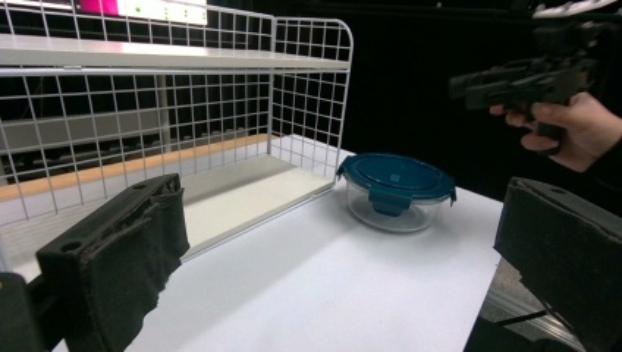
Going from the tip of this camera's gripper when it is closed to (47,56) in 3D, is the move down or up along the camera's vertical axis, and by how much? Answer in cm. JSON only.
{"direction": "up", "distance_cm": 7.9}

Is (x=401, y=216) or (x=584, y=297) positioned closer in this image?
(x=584, y=297)

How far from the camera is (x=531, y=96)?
1.042 feet

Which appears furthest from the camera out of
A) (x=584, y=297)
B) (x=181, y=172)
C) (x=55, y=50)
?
(x=181, y=172)

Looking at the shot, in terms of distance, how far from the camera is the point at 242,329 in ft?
0.849

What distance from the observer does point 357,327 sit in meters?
0.272

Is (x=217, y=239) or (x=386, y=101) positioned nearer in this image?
(x=217, y=239)

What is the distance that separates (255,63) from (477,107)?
0.786 ft

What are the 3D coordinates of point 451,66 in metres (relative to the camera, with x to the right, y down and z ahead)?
(0.511, -0.393, 1.140)

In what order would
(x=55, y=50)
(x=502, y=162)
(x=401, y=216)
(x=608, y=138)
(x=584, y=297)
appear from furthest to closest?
(x=502, y=162) > (x=401, y=216) > (x=608, y=138) > (x=55, y=50) > (x=584, y=297)

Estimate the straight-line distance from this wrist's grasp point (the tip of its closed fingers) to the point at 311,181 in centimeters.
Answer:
39.4

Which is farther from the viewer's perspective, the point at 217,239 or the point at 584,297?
the point at 217,239

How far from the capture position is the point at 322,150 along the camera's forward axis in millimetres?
694

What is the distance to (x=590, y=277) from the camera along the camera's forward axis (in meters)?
0.070

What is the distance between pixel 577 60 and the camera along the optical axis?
0.326 m

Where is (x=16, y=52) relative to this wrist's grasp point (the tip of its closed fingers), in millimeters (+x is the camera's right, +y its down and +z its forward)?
(-179, -78, 70)

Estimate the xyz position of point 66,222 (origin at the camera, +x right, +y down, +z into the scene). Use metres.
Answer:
(-0.262, 0.051, 0.340)

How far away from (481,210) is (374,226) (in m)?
0.200

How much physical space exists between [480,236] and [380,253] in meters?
0.157

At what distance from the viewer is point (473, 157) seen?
113.7 cm

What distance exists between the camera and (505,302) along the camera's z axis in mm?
1211

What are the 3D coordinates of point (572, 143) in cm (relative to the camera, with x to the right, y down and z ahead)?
(29.8, -3.7, 35.6)

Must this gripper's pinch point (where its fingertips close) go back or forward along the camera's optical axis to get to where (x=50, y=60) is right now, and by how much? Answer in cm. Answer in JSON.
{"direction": "forward", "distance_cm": 8.0}

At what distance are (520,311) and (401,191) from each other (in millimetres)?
1153

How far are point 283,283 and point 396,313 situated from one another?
0.109 m

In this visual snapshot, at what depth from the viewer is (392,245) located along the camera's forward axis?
1.282 ft

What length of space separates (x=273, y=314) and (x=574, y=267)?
9.59 inches
